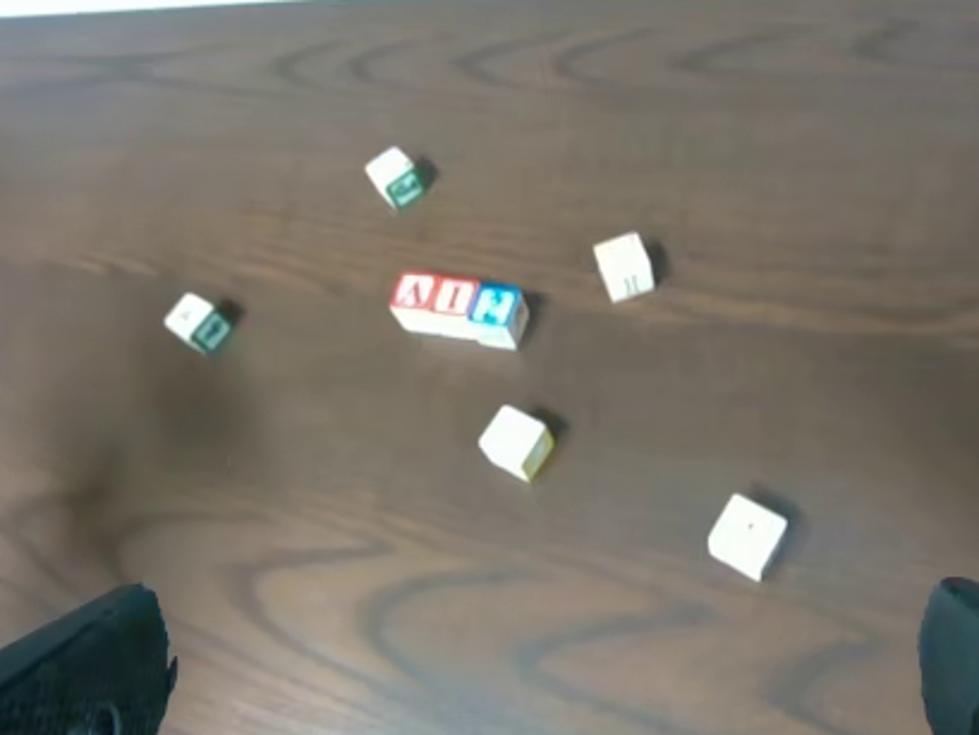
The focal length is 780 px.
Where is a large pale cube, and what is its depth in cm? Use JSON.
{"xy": [748, 530], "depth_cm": 40.7}
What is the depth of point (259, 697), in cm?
45.6
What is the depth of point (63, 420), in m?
0.597
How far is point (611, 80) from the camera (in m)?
0.640
